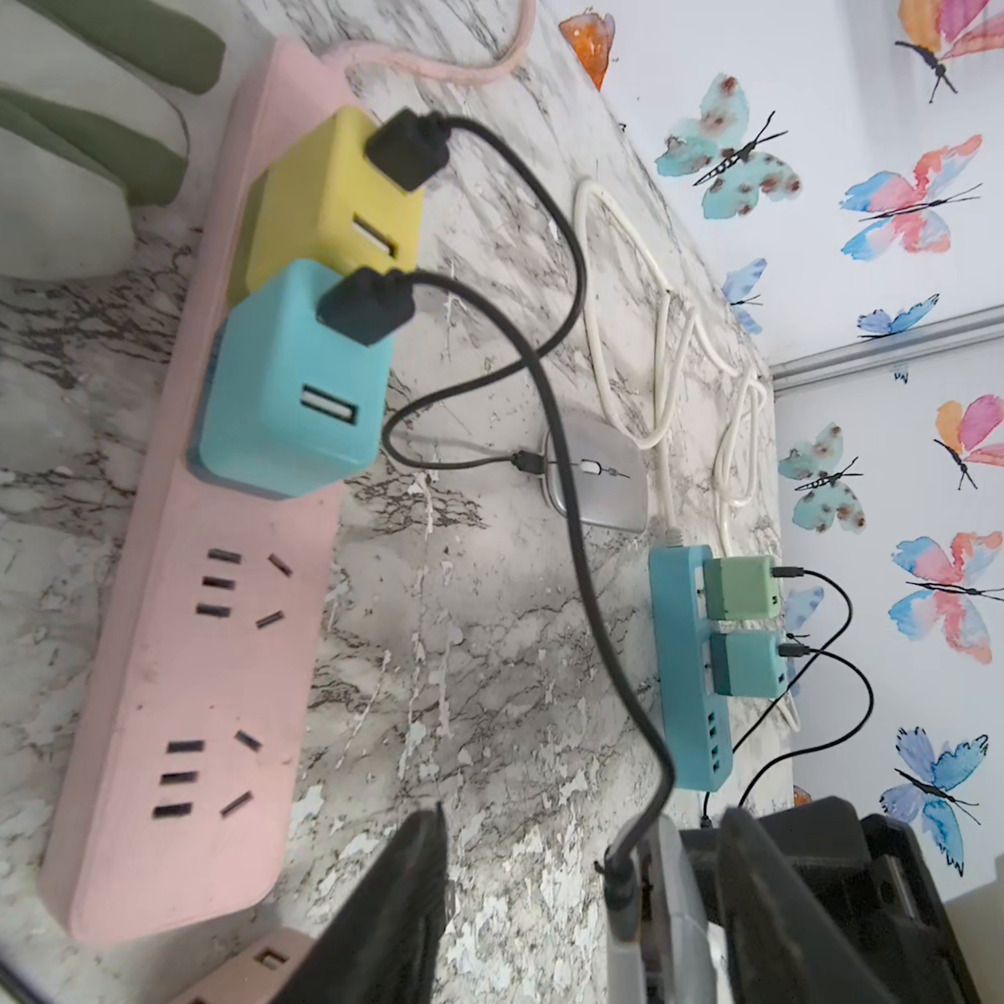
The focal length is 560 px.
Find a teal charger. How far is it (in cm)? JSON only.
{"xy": [289, 430], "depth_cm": 11.2}
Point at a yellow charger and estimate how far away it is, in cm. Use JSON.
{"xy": [327, 211], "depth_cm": 12.4}
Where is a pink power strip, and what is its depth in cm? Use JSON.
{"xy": [166, 852], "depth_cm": 12.4}
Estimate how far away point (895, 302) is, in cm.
69.8
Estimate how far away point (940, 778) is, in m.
0.651
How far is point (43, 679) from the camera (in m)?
0.131
